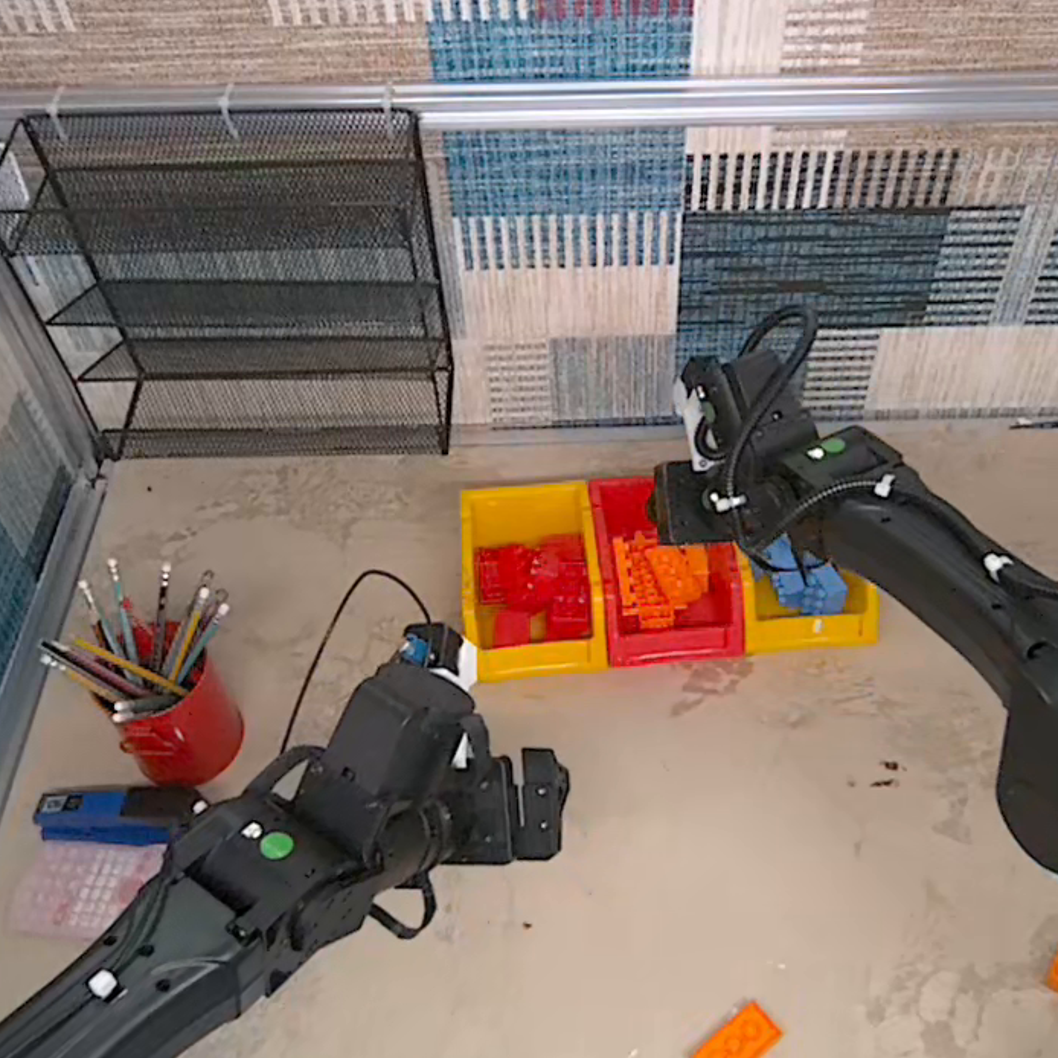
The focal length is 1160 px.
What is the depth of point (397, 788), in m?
0.60
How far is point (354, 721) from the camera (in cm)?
58.8
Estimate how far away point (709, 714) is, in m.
1.02
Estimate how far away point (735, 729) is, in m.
1.02
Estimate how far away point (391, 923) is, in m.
0.64
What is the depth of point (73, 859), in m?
0.92
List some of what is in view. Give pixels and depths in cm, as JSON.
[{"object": "blue stapler", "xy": [84, 816], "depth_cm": 92.4}]
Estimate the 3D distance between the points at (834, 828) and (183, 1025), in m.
0.58
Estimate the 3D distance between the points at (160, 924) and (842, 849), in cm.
58.4
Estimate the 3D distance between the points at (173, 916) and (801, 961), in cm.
52.0
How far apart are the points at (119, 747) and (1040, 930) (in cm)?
73.6
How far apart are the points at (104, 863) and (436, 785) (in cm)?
44.7
